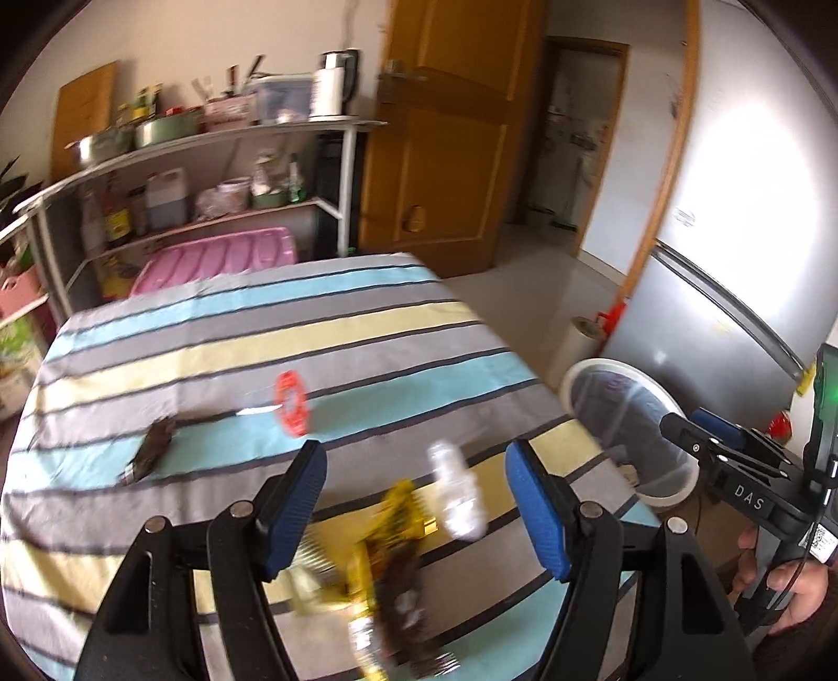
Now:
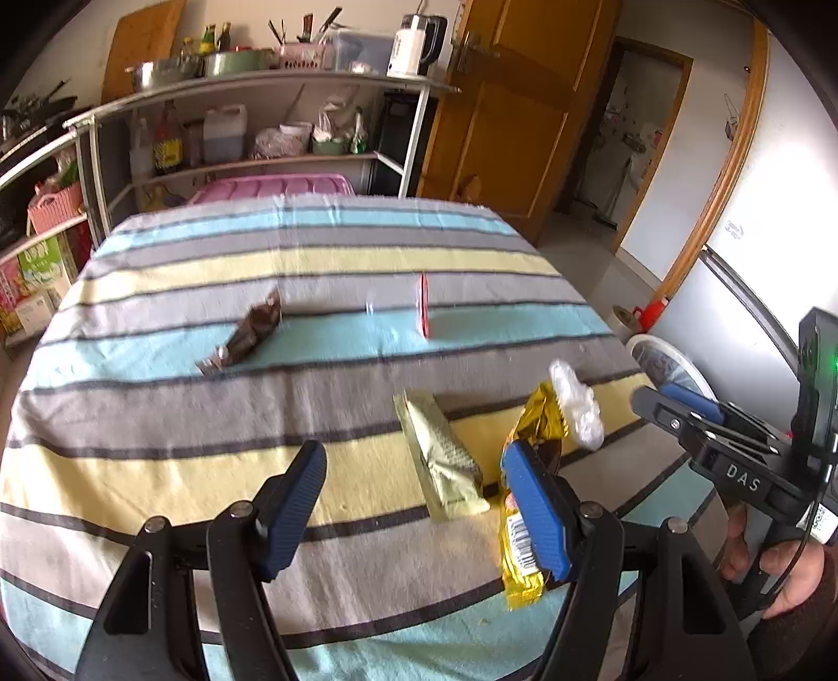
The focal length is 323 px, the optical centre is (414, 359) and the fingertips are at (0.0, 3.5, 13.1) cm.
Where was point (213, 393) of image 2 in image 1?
[132, 501]
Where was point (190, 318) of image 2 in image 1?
[113, 429]
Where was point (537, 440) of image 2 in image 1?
[393, 541]
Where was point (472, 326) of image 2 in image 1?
[354, 410]
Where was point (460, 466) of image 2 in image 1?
[316, 569]
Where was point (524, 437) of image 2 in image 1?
[377, 540]
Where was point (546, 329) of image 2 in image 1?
[441, 396]
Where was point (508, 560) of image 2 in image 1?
[358, 656]
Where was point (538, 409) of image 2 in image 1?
[393, 510]
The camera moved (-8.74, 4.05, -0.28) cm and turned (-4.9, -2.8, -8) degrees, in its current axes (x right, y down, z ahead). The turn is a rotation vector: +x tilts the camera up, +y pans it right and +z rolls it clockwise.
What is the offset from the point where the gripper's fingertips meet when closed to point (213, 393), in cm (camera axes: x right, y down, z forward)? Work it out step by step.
Same point in image 1: (132, 501)
Lens distortion: too large to triangulate
Depth by eye ≈ 16.9 cm
Right of the camera ≈ -12.3 cm
Down from the camera ≈ 2.1 cm
From the fingertips = (right, down, depth) - fingertips = (-12.3, 2.1, 16.9) - (0.0, 3.5, 13.1) = (-12.3, -1.4, 3.8) cm
Between the fingers? no
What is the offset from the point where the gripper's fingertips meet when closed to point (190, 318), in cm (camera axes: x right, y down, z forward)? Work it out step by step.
Same point in image 1: (113, 429)
Lens distortion: too large to triangulate
Depth by eye ≈ 20.3 cm
Right of the camera ≈ -17.2 cm
Down from the camera ≈ -3.2 cm
From the fingertips = (right, down, depth) - fingertips = (-17.2, -3.2, 20.3) - (0.0, 3.5, 13.1) = (-17.2, -6.7, 7.2) cm
Between the fingers? no
